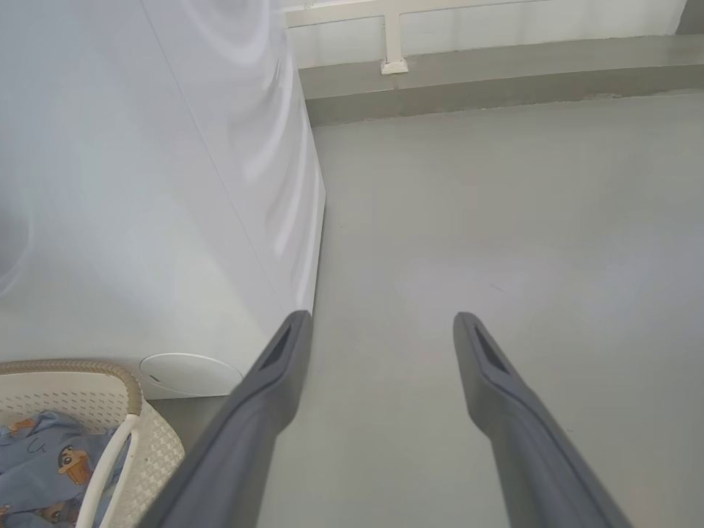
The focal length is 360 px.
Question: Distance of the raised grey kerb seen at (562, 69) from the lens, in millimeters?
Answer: ~738 mm

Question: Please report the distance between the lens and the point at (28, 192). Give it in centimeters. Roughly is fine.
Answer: ~21 cm

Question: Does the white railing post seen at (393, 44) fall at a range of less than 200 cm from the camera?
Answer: yes

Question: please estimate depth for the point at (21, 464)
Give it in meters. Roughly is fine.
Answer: ~0.36 m

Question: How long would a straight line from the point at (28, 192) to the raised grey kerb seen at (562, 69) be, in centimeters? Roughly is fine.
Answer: ~91 cm

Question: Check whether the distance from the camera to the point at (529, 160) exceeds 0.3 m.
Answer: yes

